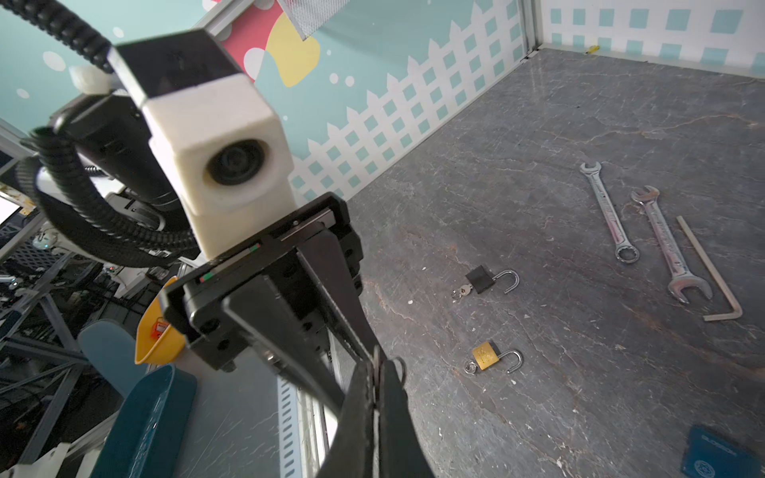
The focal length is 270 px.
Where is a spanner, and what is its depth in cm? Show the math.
Position in the image: (683, 279)
Edge pixels: (639, 194), (688, 286)
Apparent span = sqrt((688 - 639)^2 + (286 - 194)^2) = 104 px
Actual span ≈ 11.8 cm
Distance = focal length * actual span / apparent span = 270 * 11.8 / 104 = 30.6 cm
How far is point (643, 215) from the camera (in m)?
0.338
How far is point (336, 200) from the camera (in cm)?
16.1
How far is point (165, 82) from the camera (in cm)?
7.3
